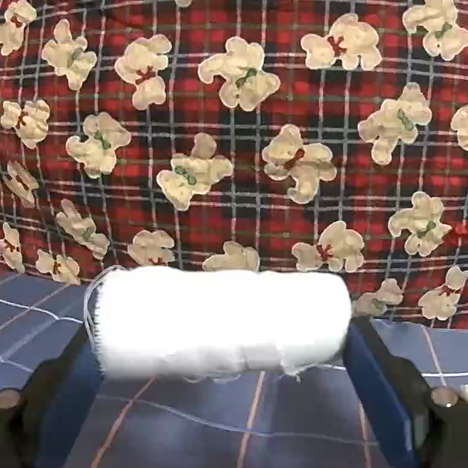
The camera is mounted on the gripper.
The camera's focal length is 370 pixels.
Q: Starting at the middle of the photo, does the path to the white gauze roll head away from or towards the right border?
Options: towards | away from
A: away from
Q: If this photo were flipped vertically, which side would the white gauze roll be on, left or right?
Options: left | right
A: left
